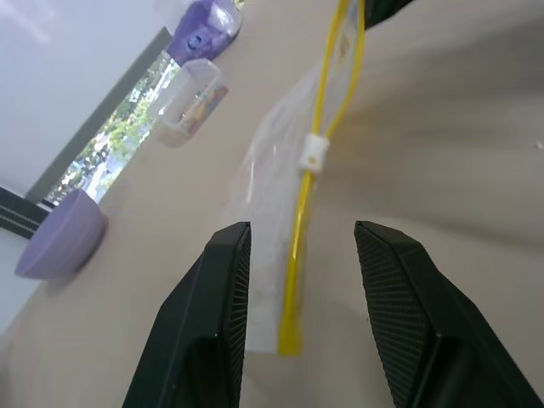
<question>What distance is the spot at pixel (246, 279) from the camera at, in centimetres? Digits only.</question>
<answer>8.1</answer>
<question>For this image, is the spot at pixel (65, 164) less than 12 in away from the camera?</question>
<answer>No</answer>
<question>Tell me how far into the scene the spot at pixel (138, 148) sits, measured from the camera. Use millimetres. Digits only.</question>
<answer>496</answer>
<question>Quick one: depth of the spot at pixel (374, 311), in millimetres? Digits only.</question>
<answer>92</answer>
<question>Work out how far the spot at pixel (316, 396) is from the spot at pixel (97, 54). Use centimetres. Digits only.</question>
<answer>66.1</answer>
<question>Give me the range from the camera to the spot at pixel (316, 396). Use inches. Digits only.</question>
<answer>4.0</answer>
